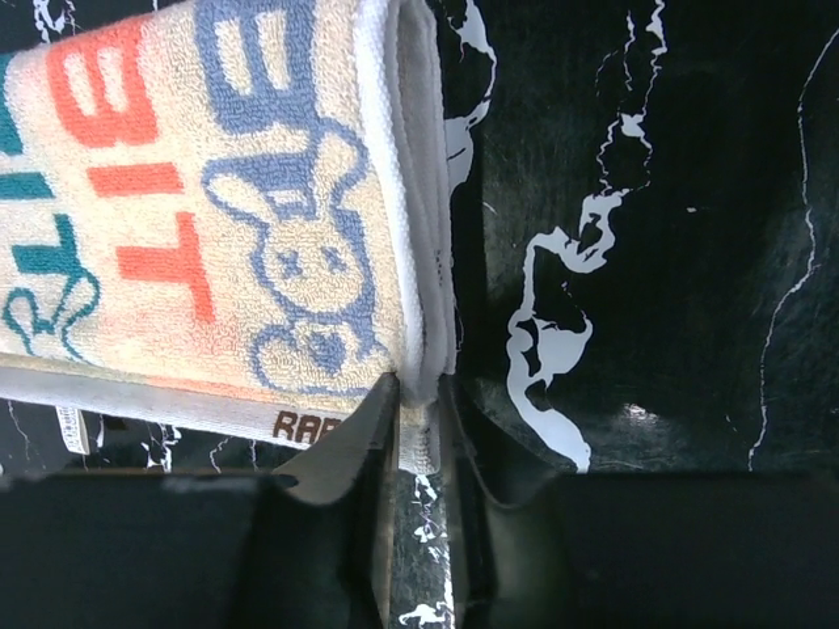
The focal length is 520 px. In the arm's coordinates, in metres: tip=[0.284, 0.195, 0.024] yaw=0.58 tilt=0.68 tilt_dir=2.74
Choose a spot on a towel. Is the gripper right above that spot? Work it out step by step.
Towel: pixel (226, 239)
Where the gripper would land: (418, 387)
Error right in the image ≈ -0.058 m
Error up in the image ≈ 0.041 m
Image right, in the arm's axes = (cos(yaw), sin(yaw)) = (cos(0.58), sin(0.58)) = (0.836, 0.548)
Image up, in the arm's axes = (-sin(yaw), cos(yaw)) = (-0.548, 0.836)
Move = error right · image right + error up · image up = -0.058 · (0.836, 0.548) + 0.041 · (-0.548, 0.836) = (-0.071, 0.002) m
Goal = tip + move = (0.284, 0.195) + (-0.071, 0.002) = (0.213, 0.197) m
Distance to move = √((-0.071)² + 0.002²) = 0.071 m
Lined up (within 0.02 m)? 0.071 ≥ 0.02, so no
